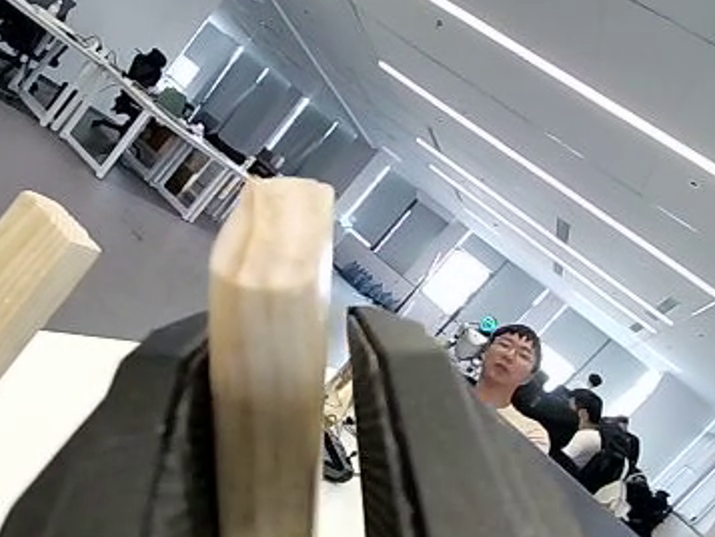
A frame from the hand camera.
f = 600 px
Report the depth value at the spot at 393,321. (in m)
About 0.083 metres

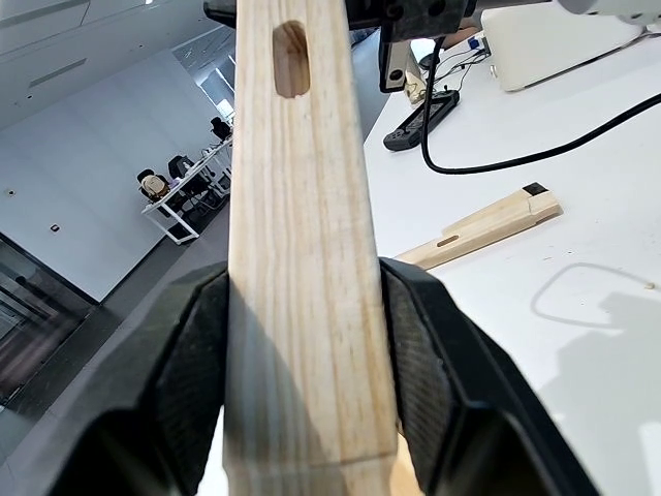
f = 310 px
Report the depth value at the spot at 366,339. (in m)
About 0.077 metres

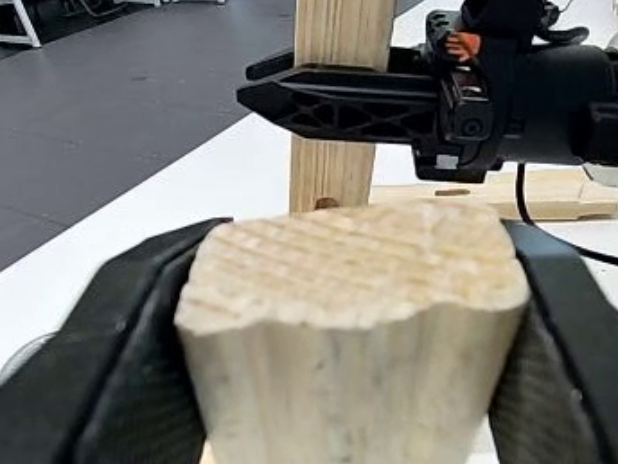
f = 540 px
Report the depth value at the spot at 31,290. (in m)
About 0.495 metres

